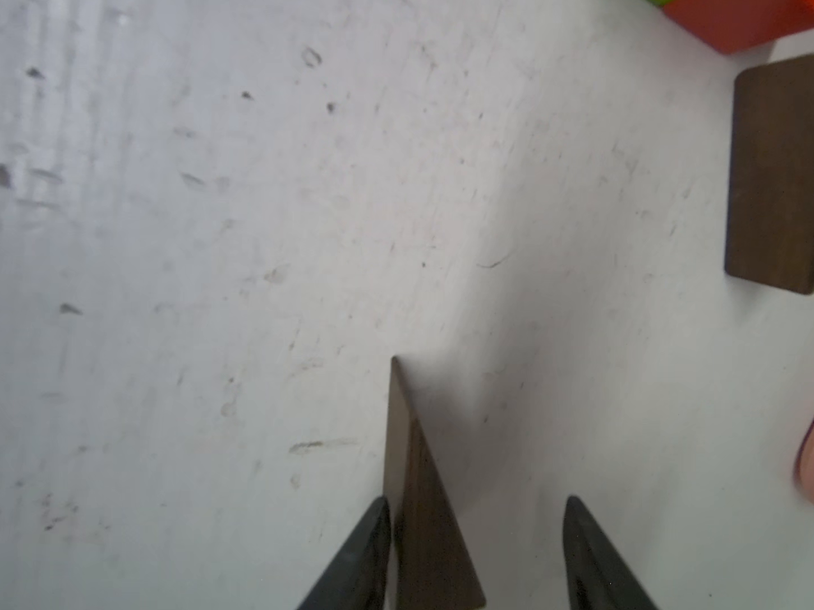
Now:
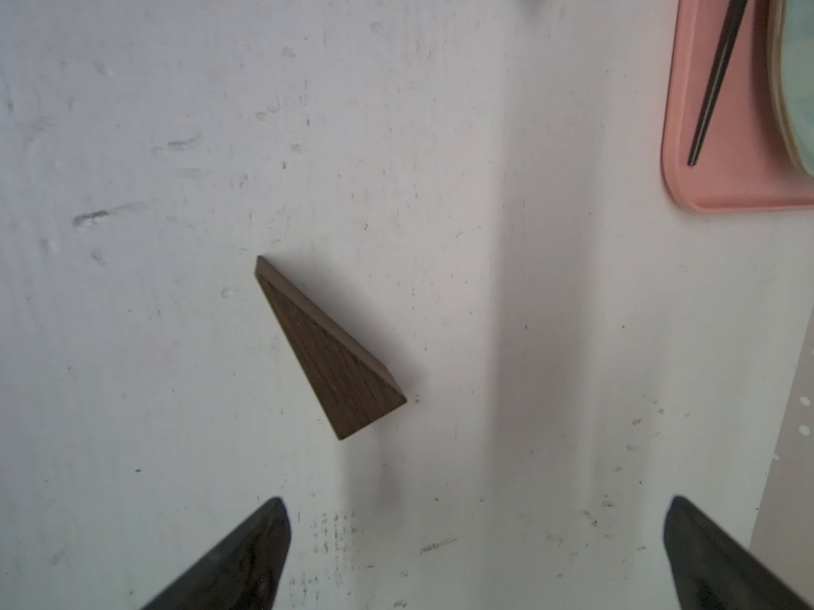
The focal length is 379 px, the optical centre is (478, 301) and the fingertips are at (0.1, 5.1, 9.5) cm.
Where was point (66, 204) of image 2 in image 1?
[292, 432]
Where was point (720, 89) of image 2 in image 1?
out of view
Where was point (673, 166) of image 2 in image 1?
out of view
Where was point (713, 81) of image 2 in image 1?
out of view
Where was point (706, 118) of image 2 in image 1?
out of view
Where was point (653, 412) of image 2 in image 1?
out of view
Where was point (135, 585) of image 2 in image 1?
out of view
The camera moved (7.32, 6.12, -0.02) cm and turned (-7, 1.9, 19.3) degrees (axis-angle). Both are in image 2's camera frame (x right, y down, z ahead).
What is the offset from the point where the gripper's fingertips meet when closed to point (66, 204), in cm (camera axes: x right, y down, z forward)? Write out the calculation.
Match in image 1: (292, 432)
Lens distortion: small
Corrected for the turn = (292, 432) rotated by (7, -1.9, -19.3) degrees = (330, 438)
Disparity in x = 330 - 66 = 264 px
Pixels from centre = 330 - 478 = -148 px
Depth = (focal length * move right - pixels from centre * move ahead) / disparity = (379 * 7.32 - (-148) * (-0.02)) / 264 = (2774.28 - 2.96) / 264 = 2771.32 / 264 = 10.5 cm
Right of the camera ~ -11.5 cm
Down from the camera ~ -2.5 cm
From the fingertips = (right, down, depth) - fingertips = (-11.5, -2.5, 10.5) - (0.1, 5.1, 9.5) = (-11.6, -7.6, 1.0) cm
Between the fingers? no
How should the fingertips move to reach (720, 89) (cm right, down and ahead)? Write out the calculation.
Match in image 1: out of view, so can't triangulate
Depth ~ 20.6 cm
Right of the camera ~ 13.2 cm
Down from the camera ~ -10.8 cm
From the fingertips = (right, down, depth) - fingertips = (13.2, -10.8, 20.6) - (0.1, 5.1, 9.5) = (13.1, -15.9, 11.1) cm
Between the fingers? no
